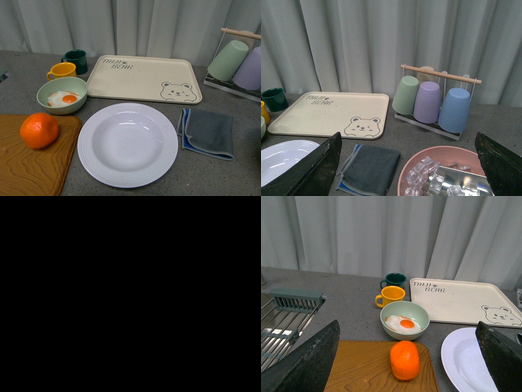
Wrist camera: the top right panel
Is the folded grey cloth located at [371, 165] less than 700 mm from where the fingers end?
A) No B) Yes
B) Yes
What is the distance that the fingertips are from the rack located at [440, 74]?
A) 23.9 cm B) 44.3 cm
B) 44.3 cm
